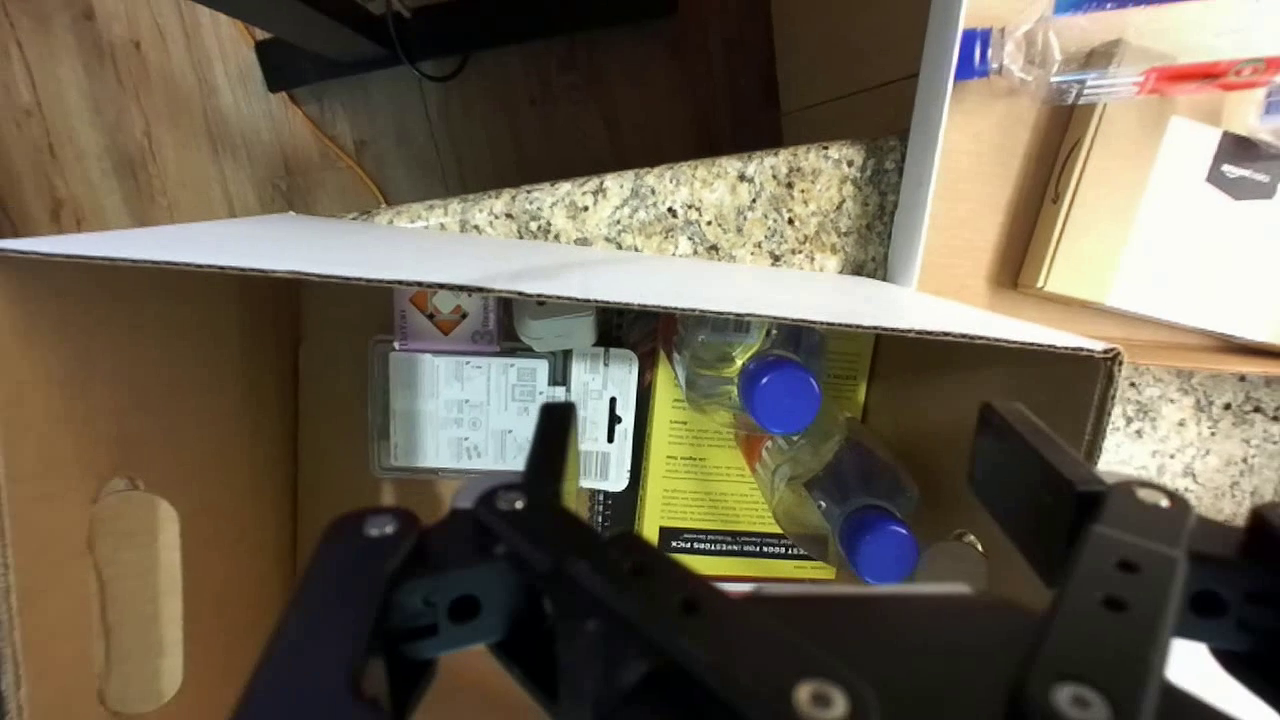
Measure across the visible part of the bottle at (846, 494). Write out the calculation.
Physical span ≈ 6.7 cm
Endpoints: (781, 527), (901, 467)
Span in pixels = √((901 - 781)² + (527 - 467)²) = 134 px
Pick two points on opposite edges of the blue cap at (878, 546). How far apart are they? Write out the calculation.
Physical span ≈ 2.8 cm
Endpoints: (850, 563), (908, 529)
Span in pixels = √((908 - 850)² + (563 - 529)²) = 67 px
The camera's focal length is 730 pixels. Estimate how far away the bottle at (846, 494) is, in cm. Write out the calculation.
Depth = focal length × physical span / span in pixels = 730 × 6.7 / 134 = 36.5 cm
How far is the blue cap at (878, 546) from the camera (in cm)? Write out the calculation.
Depth = focal length × physical span / span in pixels = 730 × 2.8 / 67 = 30.5 cm
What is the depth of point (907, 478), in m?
0.367
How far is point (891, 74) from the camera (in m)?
0.749
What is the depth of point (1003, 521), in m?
0.148
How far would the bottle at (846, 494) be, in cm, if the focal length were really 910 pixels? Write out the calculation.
Depth = focal length × physical span / span in pixels = 910 × 6.7 / 134 = 45.5 cm
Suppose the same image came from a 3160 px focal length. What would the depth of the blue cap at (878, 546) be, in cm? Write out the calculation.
Depth = focal length × physical span / span in pixels = 3160 × 2.8 / 67 = 132.1 cm
